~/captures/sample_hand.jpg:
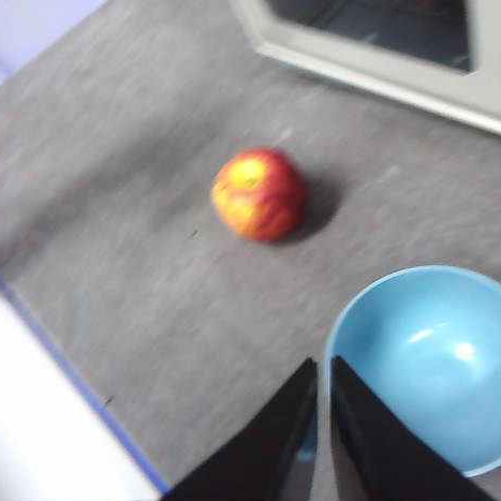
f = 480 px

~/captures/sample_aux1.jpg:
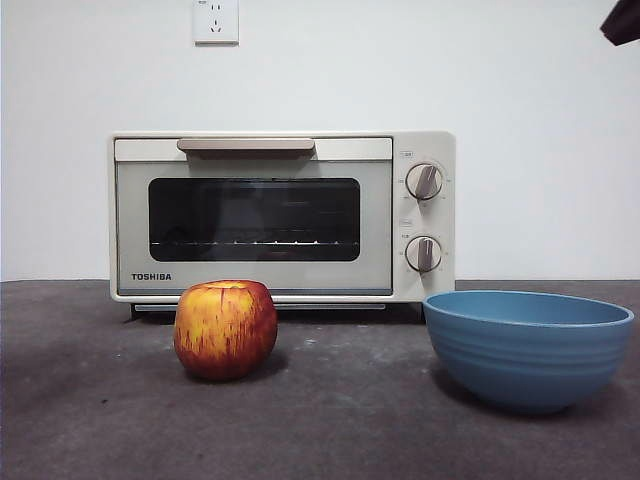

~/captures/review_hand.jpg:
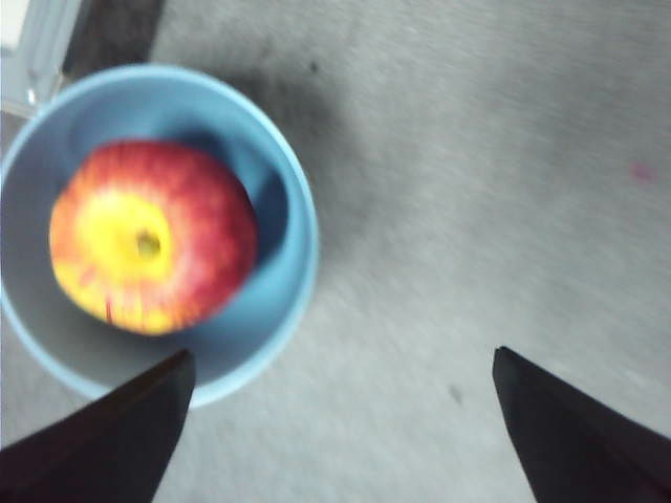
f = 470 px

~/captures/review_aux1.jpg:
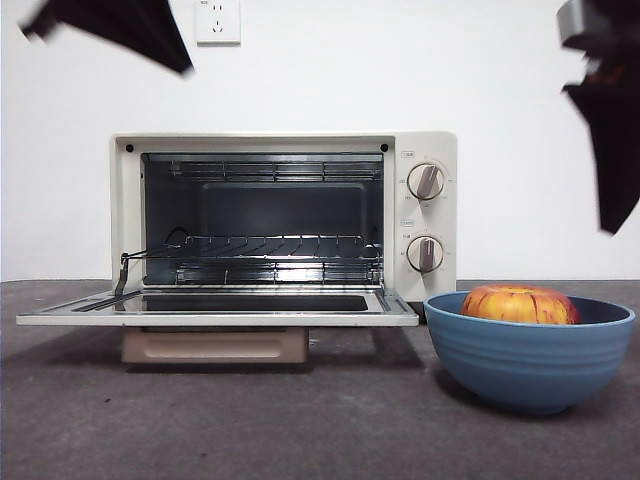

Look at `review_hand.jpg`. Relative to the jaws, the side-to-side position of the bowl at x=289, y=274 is 2.3 centimetres to the left.
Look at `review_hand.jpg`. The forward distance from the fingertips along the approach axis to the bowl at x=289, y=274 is 7.1 centimetres.
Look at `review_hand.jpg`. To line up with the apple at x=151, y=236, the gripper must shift left.
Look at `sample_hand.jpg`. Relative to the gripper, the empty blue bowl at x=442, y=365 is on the right.
